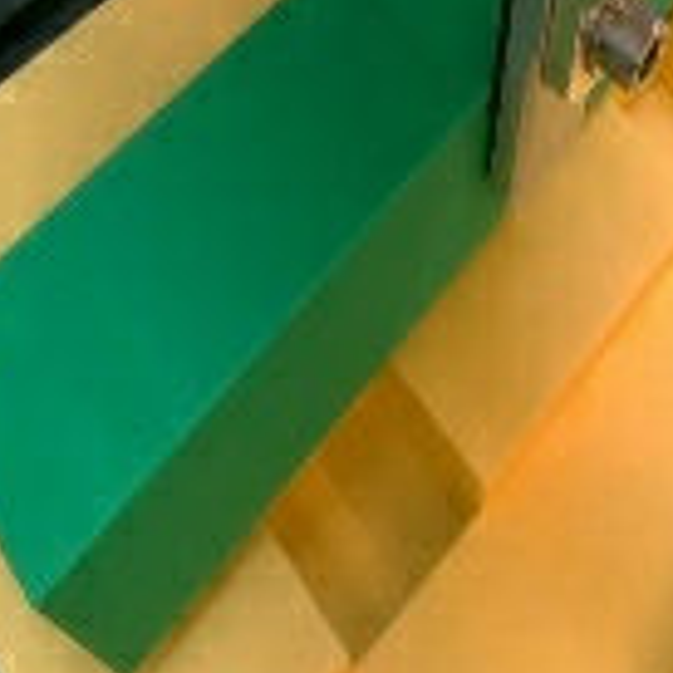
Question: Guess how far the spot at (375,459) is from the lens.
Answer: 6.8 inches

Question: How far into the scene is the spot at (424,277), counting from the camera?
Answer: 5.3 inches

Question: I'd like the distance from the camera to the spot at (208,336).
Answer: 4.2 inches

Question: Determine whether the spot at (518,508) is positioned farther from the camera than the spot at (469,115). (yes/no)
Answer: yes

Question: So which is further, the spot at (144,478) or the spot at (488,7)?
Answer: the spot at (488,7)

